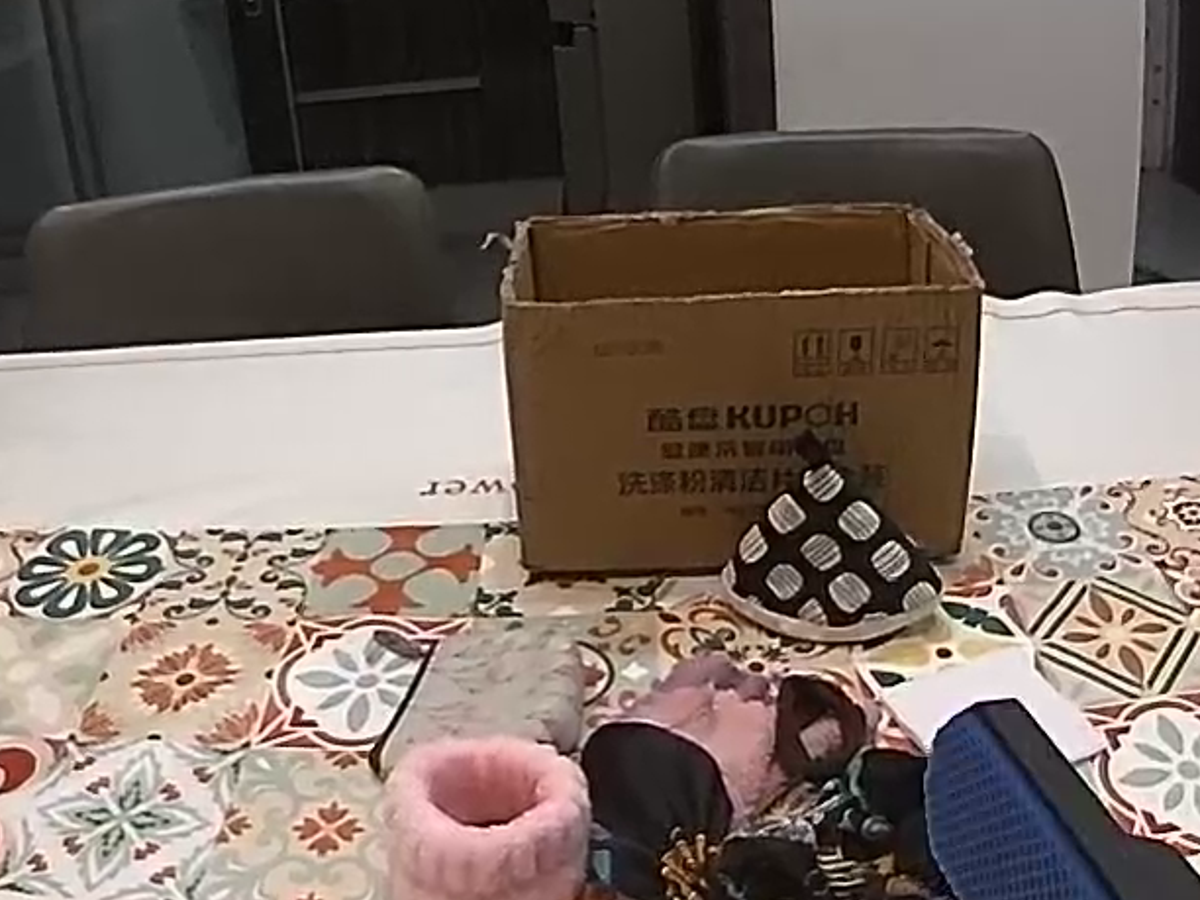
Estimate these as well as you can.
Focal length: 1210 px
The wider of the black-and-white patterned pouch at pixel [832, 553] and the open cardboard box at pixel [740, 387] in real life is the open cardboard box.
Since the open cardboard box at pixel [740, 387] won't move, the grey pouch at pixel [489, 693] must go to the right in the image to meet it.
Compared with the grey pouch at pixel [489, 693], the black-and-white patterned pouch at pixel [832, 553] sits to the right in the photo.
Vertical direction of the open cardboard box at pixel [740, 387] from the grey pouch at pixel [489, 693] in the frame: up
Vertical direction of the black-and-white patterned pouch at pixel [832, 553] from the grey pouch at pixel [489, 693] in the frame: up
